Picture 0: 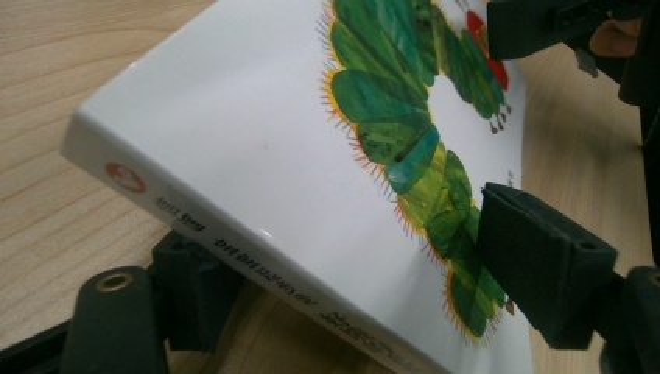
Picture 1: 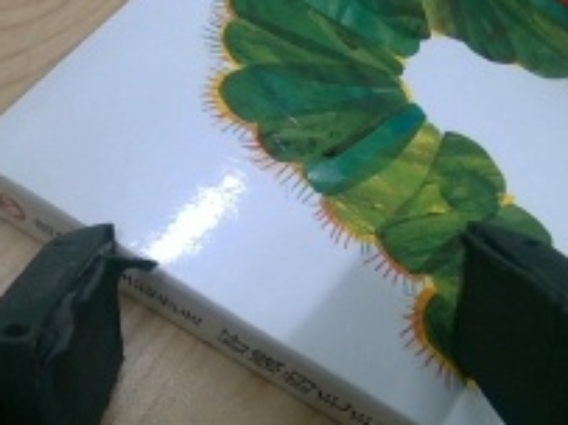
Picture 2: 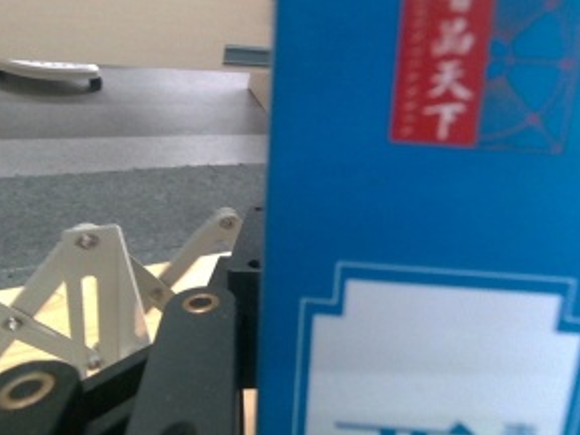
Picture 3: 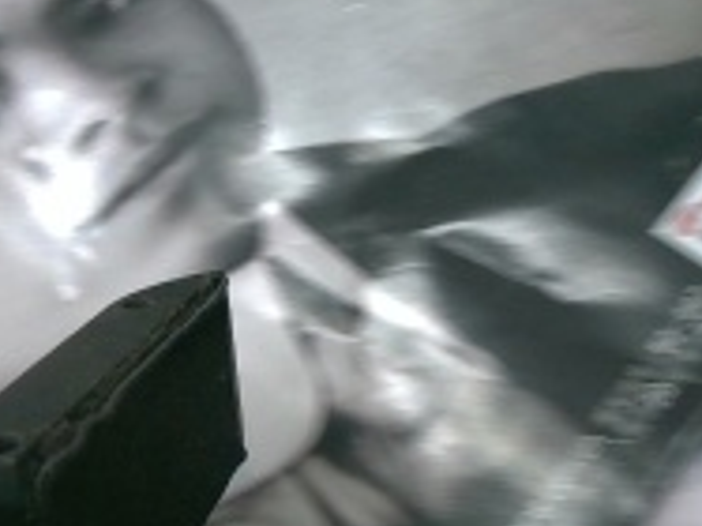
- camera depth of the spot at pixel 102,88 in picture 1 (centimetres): 10.8
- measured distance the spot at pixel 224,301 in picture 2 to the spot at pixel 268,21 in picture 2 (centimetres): 143.8
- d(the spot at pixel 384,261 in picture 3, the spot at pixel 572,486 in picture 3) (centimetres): 4.3
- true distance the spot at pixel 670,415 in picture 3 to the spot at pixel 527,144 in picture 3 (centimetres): 4.7
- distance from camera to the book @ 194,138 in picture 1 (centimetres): 10.5
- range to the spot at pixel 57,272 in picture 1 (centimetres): 7.6
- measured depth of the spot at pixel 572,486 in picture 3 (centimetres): 9.7
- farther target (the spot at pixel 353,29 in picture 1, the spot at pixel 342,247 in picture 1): spot at pixel 353,29 in picture 1
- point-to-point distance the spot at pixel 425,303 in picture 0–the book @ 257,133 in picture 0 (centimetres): 5.3
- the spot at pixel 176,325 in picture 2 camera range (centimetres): 7.8
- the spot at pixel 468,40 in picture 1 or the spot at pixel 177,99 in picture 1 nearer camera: spot at pixel 177,99 in picture 1
